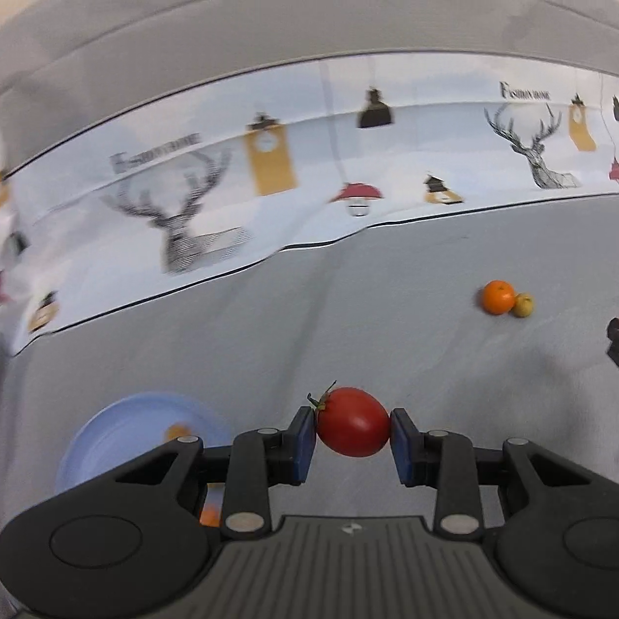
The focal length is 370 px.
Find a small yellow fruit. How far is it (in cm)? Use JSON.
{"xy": [524, 303], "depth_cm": 38.0}
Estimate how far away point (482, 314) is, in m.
0.392
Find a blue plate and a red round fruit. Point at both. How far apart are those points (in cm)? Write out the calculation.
Blue plate: pixel (133, 425), depth ≈ 29.5 cm
Red round fruit: pixel (354, 427), depth ≈ 13.8 cm
Gap across the image ≈ 21.9 cm
Depth gap = 29.5 − 13.8 = 15.7 cm
Total distance = √(gap across the image² + depth gap²) = √(21.9² + 15.7²) = 26.9 cm
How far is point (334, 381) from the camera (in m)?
0.336
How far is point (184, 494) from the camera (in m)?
0.071
